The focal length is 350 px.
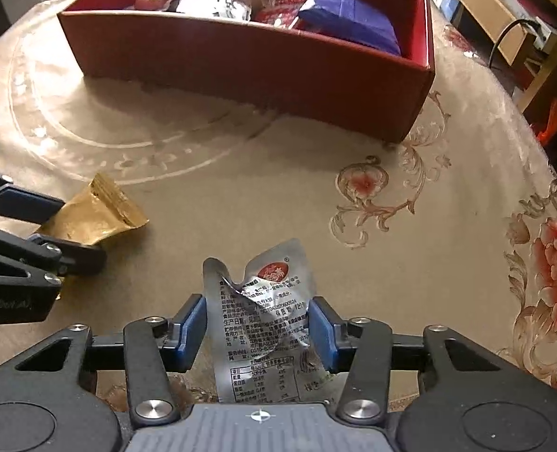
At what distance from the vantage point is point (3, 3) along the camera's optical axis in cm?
37.5

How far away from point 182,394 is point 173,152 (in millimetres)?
149

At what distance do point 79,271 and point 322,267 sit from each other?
12.9 cm

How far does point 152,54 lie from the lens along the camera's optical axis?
8.47 inches

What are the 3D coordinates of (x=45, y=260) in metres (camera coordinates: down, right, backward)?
(0.014, -0.091, -0.117)

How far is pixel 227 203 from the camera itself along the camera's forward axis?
0.678 feet

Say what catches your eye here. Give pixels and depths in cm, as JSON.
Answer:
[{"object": "red box", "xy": [251, 61], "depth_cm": 20.3}, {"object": "crumpled silver packet", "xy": [261, 320], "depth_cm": 13.5}]

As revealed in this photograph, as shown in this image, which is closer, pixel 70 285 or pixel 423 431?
pixel 423 431

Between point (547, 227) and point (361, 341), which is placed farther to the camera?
point (547, 227)

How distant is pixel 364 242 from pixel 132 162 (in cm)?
15.6

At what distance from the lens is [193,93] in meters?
0.25

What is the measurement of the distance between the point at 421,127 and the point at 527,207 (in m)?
0.10

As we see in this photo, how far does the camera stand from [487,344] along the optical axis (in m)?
0.17

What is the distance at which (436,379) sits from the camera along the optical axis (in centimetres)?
6.8

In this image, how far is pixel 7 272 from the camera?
92 mm

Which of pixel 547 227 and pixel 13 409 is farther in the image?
pixel 547 227

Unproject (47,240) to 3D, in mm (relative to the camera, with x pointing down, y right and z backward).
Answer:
(6, -100, -130)

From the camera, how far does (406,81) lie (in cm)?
18.2
